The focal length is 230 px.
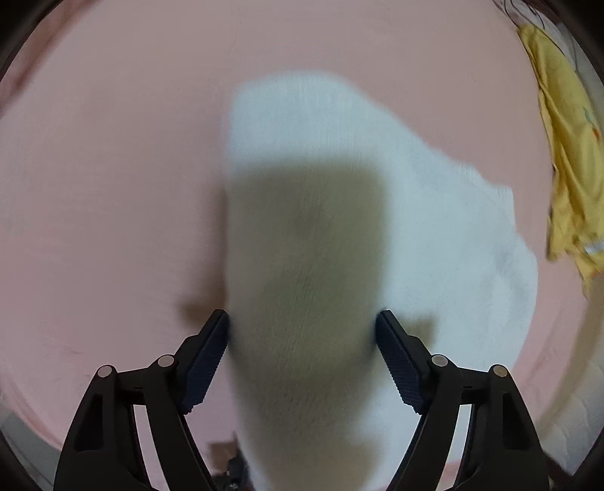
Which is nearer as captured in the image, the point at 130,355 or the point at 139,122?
the point at 139,122

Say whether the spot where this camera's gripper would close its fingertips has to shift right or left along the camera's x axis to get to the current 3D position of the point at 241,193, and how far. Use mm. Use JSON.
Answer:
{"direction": "left", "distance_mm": 40}

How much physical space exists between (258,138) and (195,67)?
98 millimetres

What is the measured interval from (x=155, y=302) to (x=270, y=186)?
0.409 feet

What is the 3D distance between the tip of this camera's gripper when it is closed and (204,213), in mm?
95

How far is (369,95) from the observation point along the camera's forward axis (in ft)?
0.495

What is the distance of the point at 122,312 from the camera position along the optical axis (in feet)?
0.495

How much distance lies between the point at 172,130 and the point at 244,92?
0.061 m

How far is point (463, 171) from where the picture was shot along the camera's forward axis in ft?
0.553

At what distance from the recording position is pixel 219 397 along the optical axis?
15.9cm

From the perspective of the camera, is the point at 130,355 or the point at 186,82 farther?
the point at 130,355

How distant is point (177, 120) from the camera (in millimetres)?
138

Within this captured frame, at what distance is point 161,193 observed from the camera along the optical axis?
5.67 inches

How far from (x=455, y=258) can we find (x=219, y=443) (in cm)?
28.6

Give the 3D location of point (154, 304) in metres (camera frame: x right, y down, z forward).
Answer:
(-0.115, 0.040, 0.154)

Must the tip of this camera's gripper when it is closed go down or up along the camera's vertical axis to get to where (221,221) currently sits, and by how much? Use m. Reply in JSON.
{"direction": "up", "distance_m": 0.059}

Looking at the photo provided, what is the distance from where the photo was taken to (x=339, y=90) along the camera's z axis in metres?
0.147

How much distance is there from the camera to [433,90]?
0.515 feet

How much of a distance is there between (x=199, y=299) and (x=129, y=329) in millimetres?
82

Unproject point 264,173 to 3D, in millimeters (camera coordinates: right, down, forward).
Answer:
(-23, -52, 142)

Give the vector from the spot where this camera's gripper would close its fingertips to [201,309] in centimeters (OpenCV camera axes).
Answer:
(-7.3, 0.4, 2.6)

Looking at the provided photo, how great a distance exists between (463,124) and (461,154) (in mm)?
40

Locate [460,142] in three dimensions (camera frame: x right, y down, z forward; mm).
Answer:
(153, -107, 166)

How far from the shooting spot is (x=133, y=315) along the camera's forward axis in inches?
6.00
